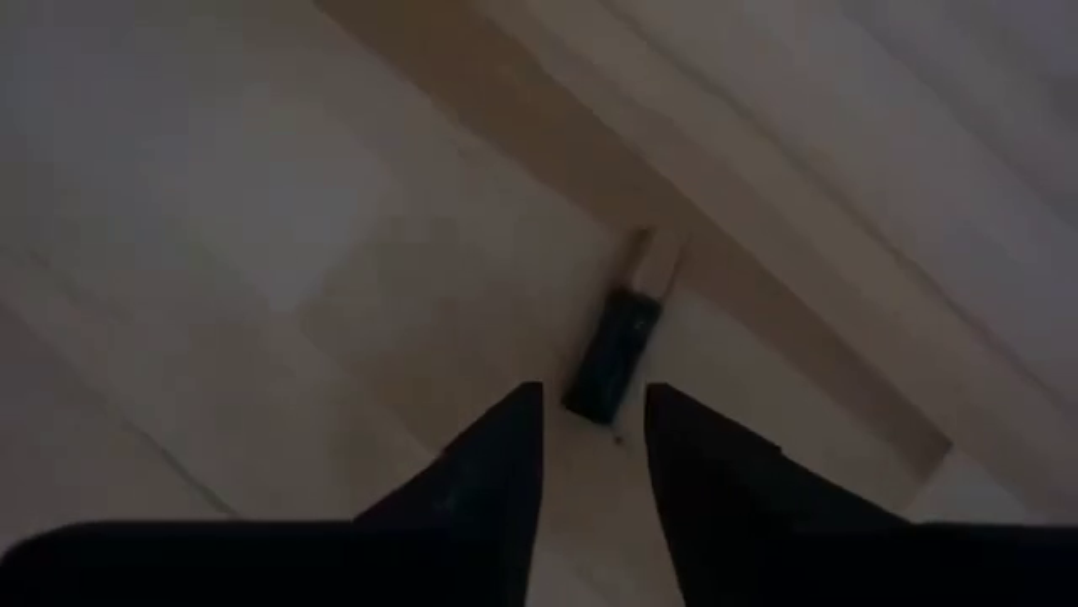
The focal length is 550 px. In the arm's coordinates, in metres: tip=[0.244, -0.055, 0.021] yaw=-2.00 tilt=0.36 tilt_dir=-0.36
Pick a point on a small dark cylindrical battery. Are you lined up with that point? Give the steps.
Small dark cylindrical battery: at (619, 344)
Spot straight below the gripper: (590, 384)
Gap right in the picture ~ 0.007 m
Gap up in the picture ~ 0.010 m
Picture right, in the arm's axes = (cos(yaw), sin(yaw)) = (cos(-2.00), sin(-2.00)) = (-0.416, -0.909)
Picture up, in the arm's axes = (-sin(yaw), cos(yaw)) = (0.909, -0.416)
Move = gap right * picture right + gap up * picture up = 0.007 * (-0.416, -0.909) + 0.010 * (0.909, -0.416) = (0.006, -0.011) m
Target = tip + move = (0.244, -0.055) + (0.006, -0.011) = (0.250, -0.066) m
Length of the move = sqrt(0.006**2 + (-0.011)**2) = 0.013 m
Lined up (within 0.02 m)? 0.013 < 0.02, so yes
